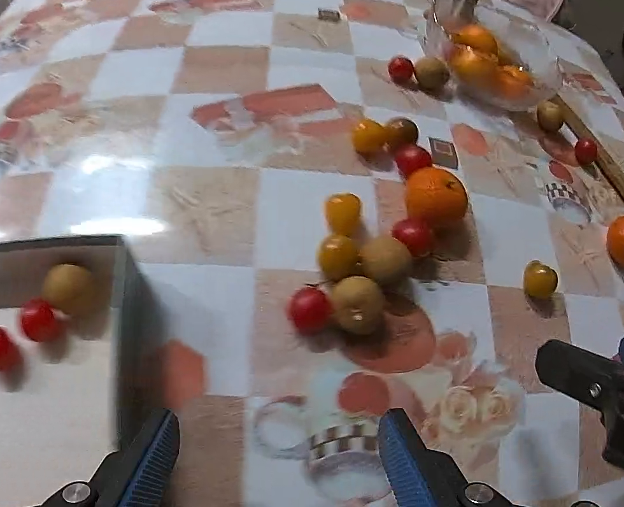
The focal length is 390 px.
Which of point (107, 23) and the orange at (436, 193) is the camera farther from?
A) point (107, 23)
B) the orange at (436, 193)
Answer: A)
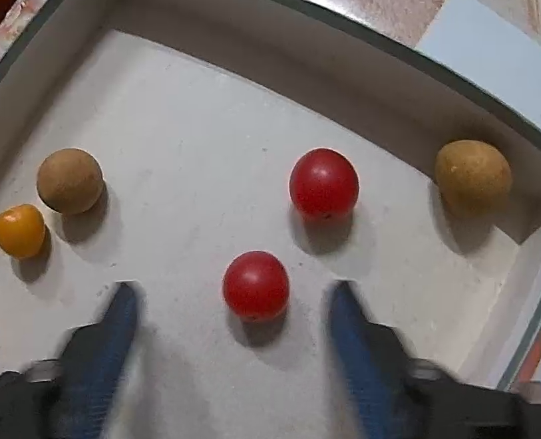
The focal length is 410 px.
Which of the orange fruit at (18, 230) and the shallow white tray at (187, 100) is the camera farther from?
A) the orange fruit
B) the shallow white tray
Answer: B)
